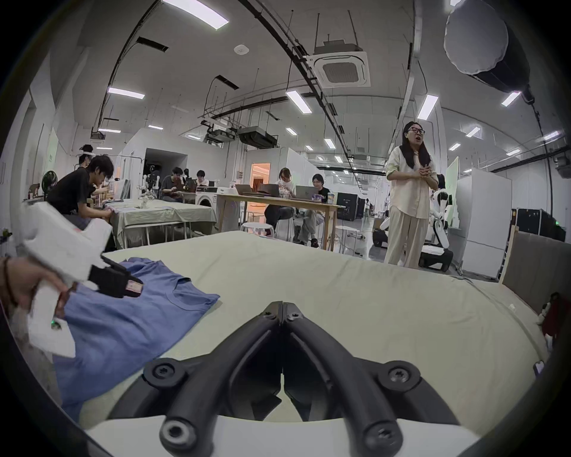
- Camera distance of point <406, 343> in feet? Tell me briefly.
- In camera coordinates, point <406, 343> has a depth of 0.8 feet.
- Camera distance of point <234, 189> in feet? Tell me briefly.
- In camera coordinates, point <234, 189> has a depth of 8.6 feet.
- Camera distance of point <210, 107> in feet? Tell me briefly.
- In camera coordinates, point <210, 107> has a depth of 17.3 feet.
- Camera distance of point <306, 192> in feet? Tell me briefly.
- In camera coordinates, point <306, 192> has a depth of 7.0 feet.
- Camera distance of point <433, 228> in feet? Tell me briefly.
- In camera coordinates, point <433, 228> has a depth of 6.8 feet.
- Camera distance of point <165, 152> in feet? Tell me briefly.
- In camera coordinates, point <165, 152> has a depth of 16.4 feet.
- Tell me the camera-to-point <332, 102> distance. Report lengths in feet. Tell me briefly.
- The z-distance from the camera to point <332, 102> is 16.5 feet.
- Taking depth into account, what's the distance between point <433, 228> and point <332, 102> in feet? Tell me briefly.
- As the crow flies, point <433, 228> to point <332, 102> is 18.5 feet.
